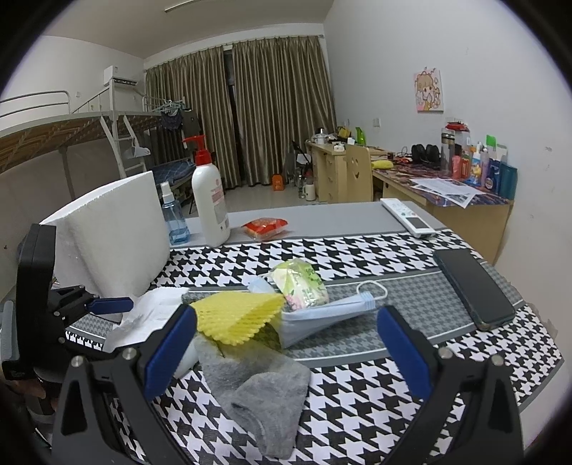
For this image, determine the depth of the grey sock @ (261, 390). Measure in centimetres. Just the number.
Answer:
14.2
how much further back is point (471, 225) compared to point (345, 280)
Measure in centimetres. Just the number.
Answer:
29.3
Can you tell how far the tabletop @ (358, 393) is from the camera (centimetres)? Just the number.
Answer:
14.3
From the camera's point of view, is point (229, 157) or point (378, 409) farther away?
Answer:
point (229, 157)
